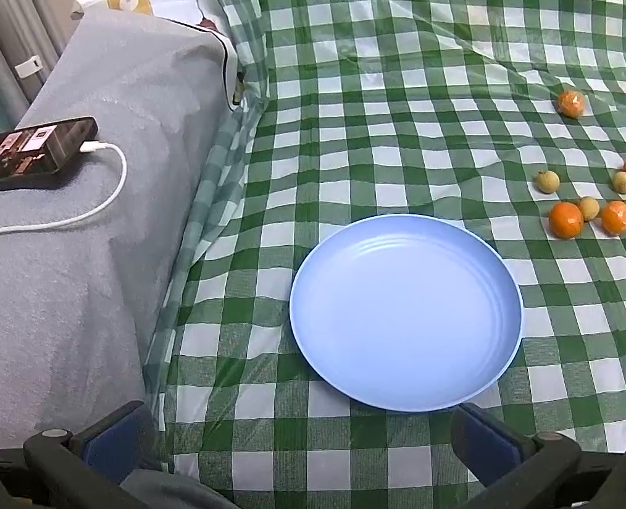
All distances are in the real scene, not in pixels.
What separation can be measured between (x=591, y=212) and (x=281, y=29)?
48.3 cm

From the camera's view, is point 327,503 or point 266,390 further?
point 266,390

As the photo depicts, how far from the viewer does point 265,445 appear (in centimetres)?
33.2

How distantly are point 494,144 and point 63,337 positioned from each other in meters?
0.506

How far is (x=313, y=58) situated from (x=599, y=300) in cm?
49.9

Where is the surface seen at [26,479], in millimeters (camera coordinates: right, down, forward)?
(-61, 46, 75)

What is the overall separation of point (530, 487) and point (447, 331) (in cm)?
31.4

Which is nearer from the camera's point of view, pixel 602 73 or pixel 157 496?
pixel 157 496

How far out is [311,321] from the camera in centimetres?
38.3

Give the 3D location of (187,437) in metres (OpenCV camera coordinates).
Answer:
(-0.101, 0.145, 0.338)

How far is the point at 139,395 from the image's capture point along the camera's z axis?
1.077ft

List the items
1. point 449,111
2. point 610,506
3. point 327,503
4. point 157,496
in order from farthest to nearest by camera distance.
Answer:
1. point 449,111
2. point 327,503
3. point 157,496
4. point 610,506

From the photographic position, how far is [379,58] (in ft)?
2.057

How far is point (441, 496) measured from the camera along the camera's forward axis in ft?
0.965

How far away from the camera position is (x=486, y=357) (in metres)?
0.348

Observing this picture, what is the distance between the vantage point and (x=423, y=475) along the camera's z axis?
1.001ft

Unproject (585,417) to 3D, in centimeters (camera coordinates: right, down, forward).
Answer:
(22.3, 12.7, 30.8)

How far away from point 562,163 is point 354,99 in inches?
11.49

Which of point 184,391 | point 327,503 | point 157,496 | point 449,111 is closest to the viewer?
point 157,496

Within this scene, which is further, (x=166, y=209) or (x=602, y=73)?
(x=602, y=73)

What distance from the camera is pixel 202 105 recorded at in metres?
0.503

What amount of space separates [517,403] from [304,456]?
0.574 feet

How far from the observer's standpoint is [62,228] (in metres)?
0.302
